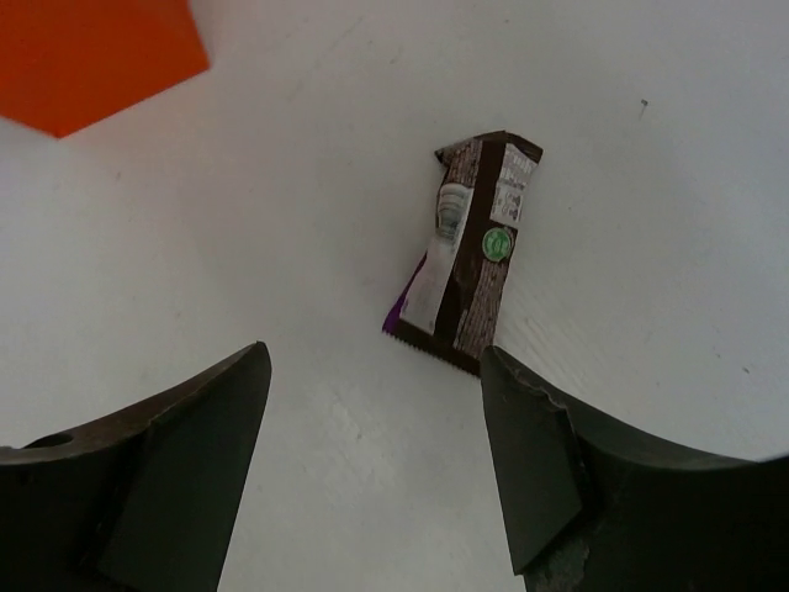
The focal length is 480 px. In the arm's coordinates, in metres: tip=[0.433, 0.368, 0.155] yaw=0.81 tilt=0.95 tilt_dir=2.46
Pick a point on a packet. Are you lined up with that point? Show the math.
Packet: pixel (445, 313)
Spot straight below the gripper: (408, 346)
Error right in the image: about 0.020 m
Error up in the image: about 0.018 m
Image right, in the arm's axes = (cos(yaw), sin(yaw)) = (cos(0.81), sin(0.81)) = (0.689, 0.724)
Image up, in the arm's axes = (-sin(yaw), cos(yaw)) = (-0.724, 0.689)
Move = error right * image right + error up * image up = 0.020 * (0.689, 0.724) + 0.018 * (-0.724, 0.689) = (0.001, 0.027) m
Goal = tip + move = (0.433, 0.368) + (0.001, 0.027) = (0.434, 0.395) m
Length of the move = sqrt(0.001^2 + 0.027^2) = 0.027 m
Lined up (within 0.02 m)? 0.027 >= 0.02, so no
